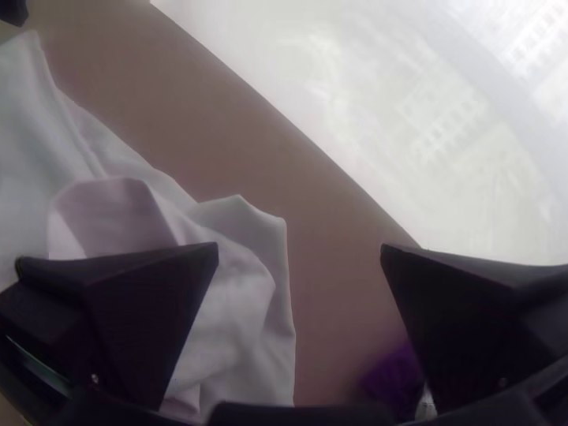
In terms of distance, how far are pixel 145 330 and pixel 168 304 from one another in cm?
1.3

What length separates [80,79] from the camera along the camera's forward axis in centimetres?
23.6

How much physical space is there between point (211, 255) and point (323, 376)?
0.17 m

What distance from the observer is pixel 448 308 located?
6.4cm

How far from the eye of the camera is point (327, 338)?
221mm

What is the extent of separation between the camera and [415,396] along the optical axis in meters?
0.17

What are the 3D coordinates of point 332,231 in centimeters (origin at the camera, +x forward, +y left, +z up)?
(26.9, -4.8, -1.9)

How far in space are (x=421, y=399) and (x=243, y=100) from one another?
14.17 inches

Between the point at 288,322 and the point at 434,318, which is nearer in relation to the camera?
the point at 434,318

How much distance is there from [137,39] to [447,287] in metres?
0.44

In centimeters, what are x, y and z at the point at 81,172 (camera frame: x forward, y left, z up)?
(18.6, 17.8, 2.9)

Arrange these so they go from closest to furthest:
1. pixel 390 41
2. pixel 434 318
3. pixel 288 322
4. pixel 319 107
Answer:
1. pixel 434 318
2. pixel 288 322
3. pixel 390 41
4. pixel 319 107

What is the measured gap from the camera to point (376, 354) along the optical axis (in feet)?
0.74

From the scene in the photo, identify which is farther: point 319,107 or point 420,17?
point 319,107

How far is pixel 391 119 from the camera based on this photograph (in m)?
0.42

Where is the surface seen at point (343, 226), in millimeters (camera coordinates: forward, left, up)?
(276, -61, -14)

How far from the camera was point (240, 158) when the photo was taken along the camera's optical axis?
0.27 metres

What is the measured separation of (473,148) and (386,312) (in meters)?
0.32

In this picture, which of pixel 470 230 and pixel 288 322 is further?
pixel 470 230

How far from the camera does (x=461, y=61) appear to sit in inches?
11.98

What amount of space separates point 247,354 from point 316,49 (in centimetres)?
48.7

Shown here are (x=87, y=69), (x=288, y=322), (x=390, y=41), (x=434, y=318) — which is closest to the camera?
(x=434, y=318)

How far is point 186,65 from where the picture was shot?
0.980 ft
